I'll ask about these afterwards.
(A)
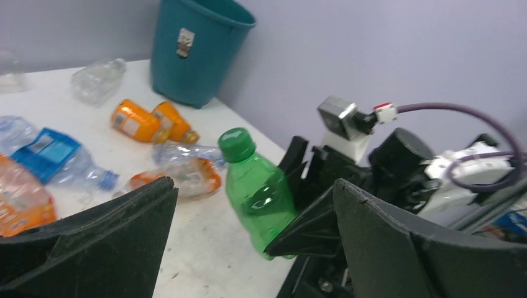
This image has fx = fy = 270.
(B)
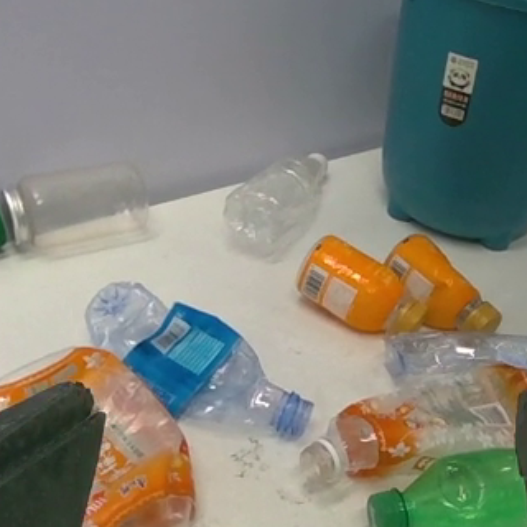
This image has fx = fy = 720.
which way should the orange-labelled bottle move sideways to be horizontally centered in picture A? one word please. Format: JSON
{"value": "right"}

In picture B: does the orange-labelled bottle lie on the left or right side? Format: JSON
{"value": "right"}

